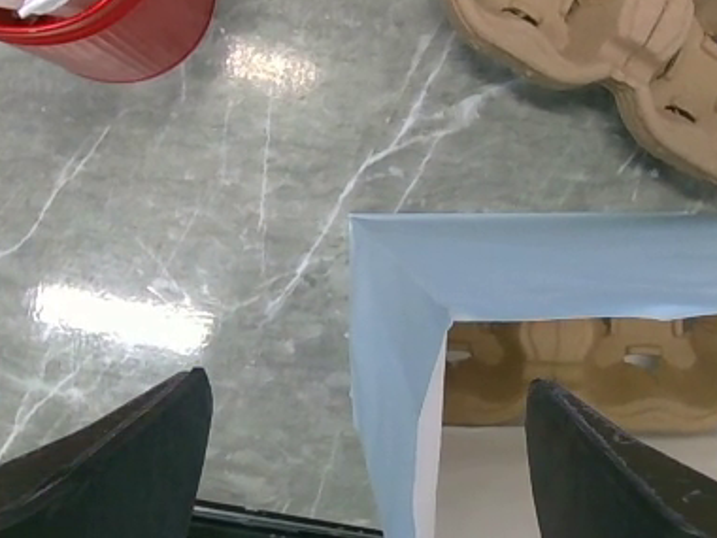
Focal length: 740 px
**Question:** How far into the scene is point [550, 84], counting from the camera? Reply in plain English.
**Answer:** I'd say 0.376 meters.

**Question:** For this image, determine the depth of point [419, 212]. Reply in plain English.
**Answer:** About 0.432 meters from the camera.

**Question:** Could you figure out which of point [193, 189] and point [683, 491] is farther away? Reply in plain English.
**Answer:** It's point [193, 189].

**Question:** Point [27, 304] — depth? Reply in plain English.
**Answer:** Looks like 0.420 meters.

